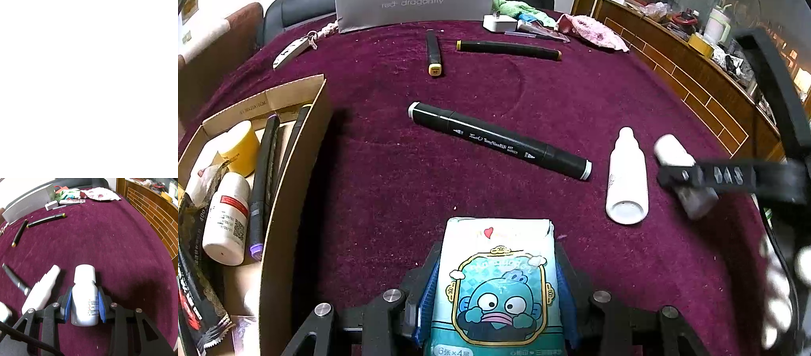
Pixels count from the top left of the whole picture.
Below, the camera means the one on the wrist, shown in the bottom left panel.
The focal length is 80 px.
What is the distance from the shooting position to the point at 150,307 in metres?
0.110

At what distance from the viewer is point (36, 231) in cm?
20.7

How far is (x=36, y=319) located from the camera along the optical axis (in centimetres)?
5.5

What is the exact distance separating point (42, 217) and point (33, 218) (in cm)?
5.2

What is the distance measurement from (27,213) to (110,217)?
1.222ft

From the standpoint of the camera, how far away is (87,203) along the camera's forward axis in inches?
10.20

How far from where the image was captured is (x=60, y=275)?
0.475 feet

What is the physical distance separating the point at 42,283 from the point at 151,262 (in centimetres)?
21.5

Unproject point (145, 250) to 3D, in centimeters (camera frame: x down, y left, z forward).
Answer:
(-3.6, -12.9, 15.8)

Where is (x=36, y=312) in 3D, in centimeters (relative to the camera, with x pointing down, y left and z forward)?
(4.5, 5.1, 6.2)

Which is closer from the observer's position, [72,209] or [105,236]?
[105,236]

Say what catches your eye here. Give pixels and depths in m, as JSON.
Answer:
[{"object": "white bottle", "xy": [84, 298], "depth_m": 0.091}]

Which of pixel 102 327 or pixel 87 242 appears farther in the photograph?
pixel 87 242

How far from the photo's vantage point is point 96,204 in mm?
250

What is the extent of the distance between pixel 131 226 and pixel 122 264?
125 millimetres

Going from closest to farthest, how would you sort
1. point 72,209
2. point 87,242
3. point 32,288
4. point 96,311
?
point 96,311 → point 32,288 → point 87,242 → point 72,209

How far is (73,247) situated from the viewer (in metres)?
0.169

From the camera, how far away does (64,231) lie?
192mm
